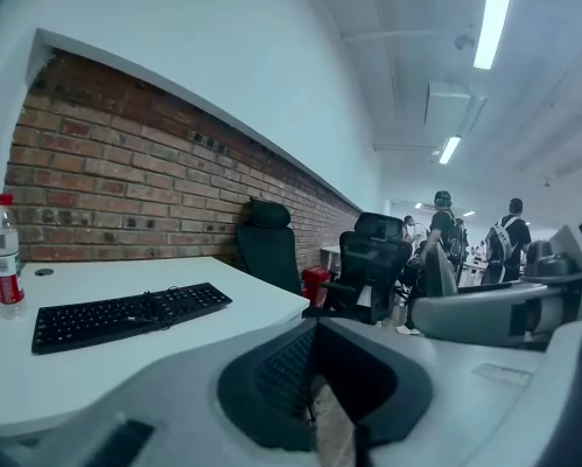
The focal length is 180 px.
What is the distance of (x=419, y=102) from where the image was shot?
1848 millimetres

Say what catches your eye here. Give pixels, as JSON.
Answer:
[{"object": "keyboard", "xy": [126, 314]}]

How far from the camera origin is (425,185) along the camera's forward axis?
338.4 cm

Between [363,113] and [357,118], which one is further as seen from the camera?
[363,113]

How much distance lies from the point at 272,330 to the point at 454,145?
3649mm

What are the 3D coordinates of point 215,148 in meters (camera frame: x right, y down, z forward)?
(-0.385, -0.419, 0.811)

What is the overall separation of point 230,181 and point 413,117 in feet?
10.37

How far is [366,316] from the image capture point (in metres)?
1.13

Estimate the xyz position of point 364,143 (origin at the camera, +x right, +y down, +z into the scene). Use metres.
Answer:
(1.137, -1.450, 2.463)

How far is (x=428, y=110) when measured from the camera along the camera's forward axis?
1.65 metres

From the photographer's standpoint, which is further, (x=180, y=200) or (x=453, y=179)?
(x=453, y=179)

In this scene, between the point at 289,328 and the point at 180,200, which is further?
the point at 180,200

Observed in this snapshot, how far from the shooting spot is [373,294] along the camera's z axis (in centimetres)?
116.0

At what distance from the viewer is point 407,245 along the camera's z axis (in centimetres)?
101.2

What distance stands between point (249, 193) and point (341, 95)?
4.883 feet

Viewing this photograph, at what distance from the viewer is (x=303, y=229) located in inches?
65.99

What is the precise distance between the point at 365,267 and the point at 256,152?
1.08 m

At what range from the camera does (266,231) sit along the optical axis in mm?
1049
